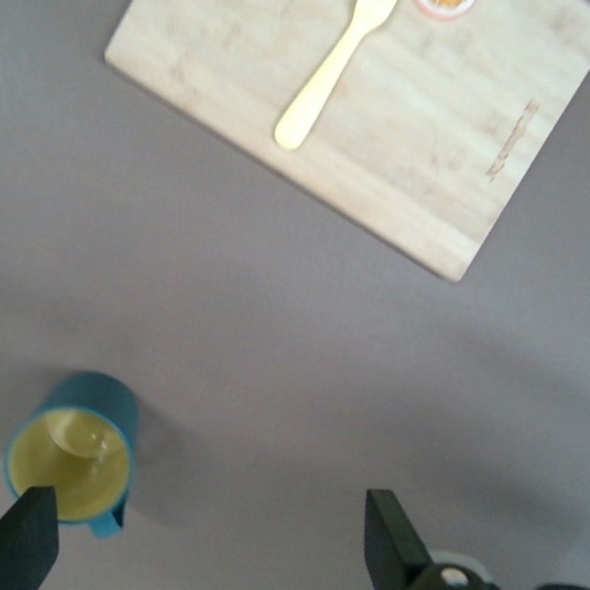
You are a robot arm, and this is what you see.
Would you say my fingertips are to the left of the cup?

nope

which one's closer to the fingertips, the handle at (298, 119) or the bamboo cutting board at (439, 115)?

the handle

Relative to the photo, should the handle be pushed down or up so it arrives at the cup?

down

